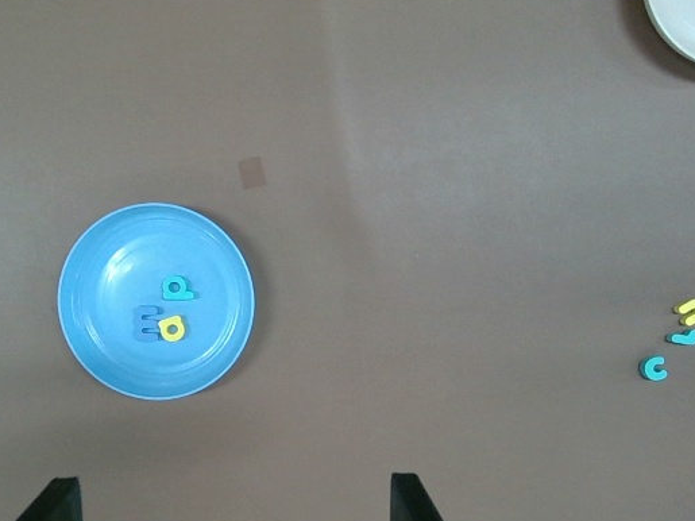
how much further forward from the jaw tips to the blue plate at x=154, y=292
About 38.0 centimetres.
Move the end effector until it points at the blue plate — how far in each direction, sideways and vertical?
11.1 centimetres to the left, then 2.5 centimetres up.
